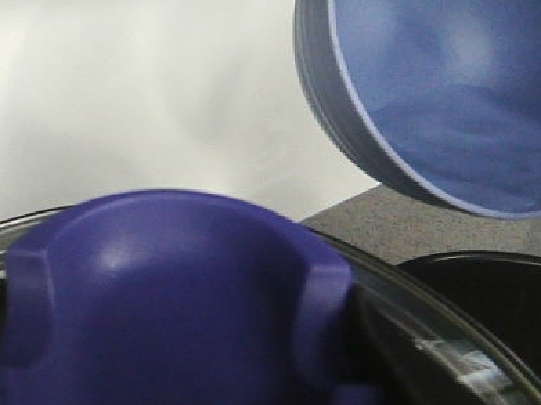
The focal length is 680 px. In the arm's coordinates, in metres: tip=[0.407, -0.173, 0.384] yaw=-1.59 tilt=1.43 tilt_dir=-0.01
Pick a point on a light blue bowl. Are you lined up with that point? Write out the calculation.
Light blue bowl: at (455, 58)
Going straight down, the gripper lands at: (170, 332)
Error right in the picture ≈ 0.123 m
Error up in the picture ≈ 0.186 m
Picture right, in the arm's axes = (cos(yaw), sin(yaw)) = (cos(-1.59), sin(-1.59)) = (-0.019, -1.000)
Picture up, in the arm's axes = (-sin(yaw), cos(yaw)) = (1.000, -0.019)
Move = error right · picture right + error up · picture up = 0.123 · (-0.019, -1.000) + 0.186 · (1.000, -0.019) = (0.184, -0.127) m
Goal = tip + move = (0.407, -0.173) + (0.184, -0.127) = (0.591, -0.300) m
Length of the move = √(0.184² + (-0.127)²) = 0.224 m
Lined up (within 0.02 m)? 0.224 ≥ 0.02, so no
